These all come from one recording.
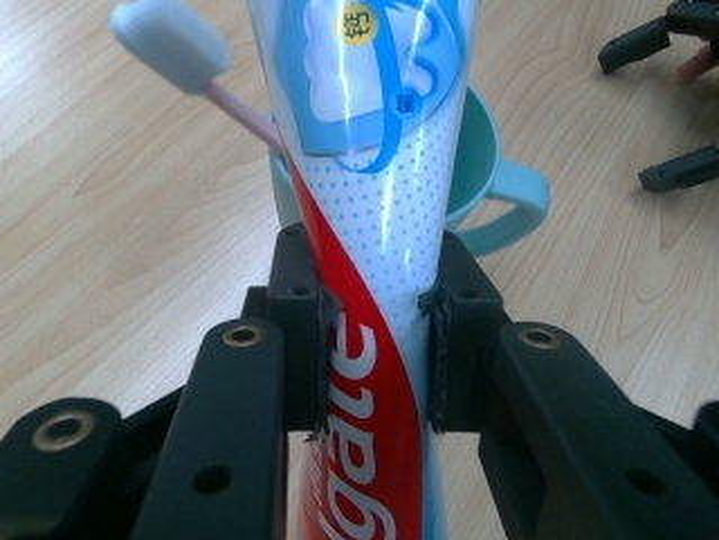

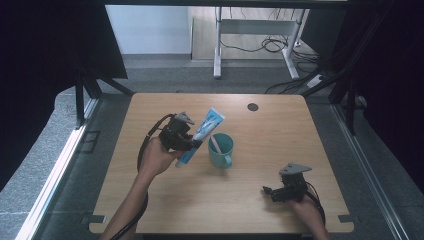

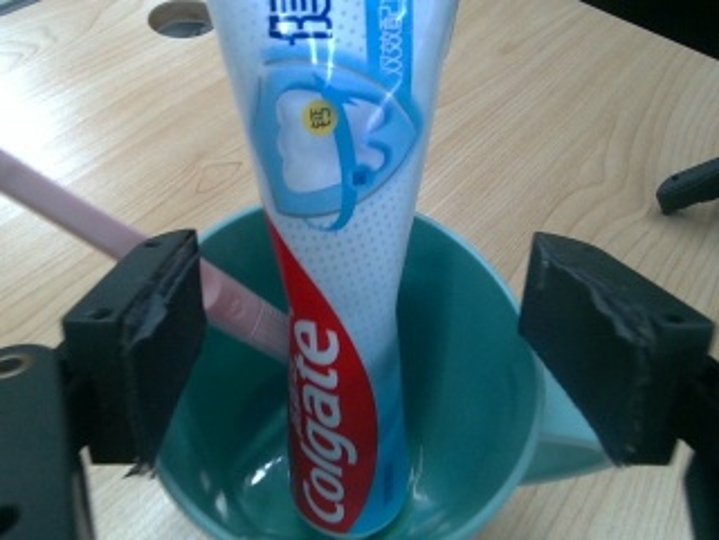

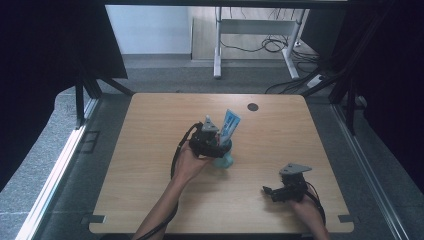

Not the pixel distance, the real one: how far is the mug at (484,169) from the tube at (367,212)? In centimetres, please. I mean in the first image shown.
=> 12.2 centimetres
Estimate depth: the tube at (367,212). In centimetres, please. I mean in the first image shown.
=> 8.3 centimetres
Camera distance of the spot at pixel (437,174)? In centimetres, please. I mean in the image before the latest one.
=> 28.0 centimetres
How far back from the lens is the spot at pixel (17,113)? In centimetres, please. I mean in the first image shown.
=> 27.4 centimetres
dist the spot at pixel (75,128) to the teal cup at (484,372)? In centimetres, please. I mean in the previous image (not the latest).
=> 25.9 centimetres
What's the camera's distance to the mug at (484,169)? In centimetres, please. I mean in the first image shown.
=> 19.1 centimetres
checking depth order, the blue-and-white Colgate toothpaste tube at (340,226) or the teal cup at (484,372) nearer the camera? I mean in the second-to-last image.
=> the blue-and-white Colgate toothpaste tube
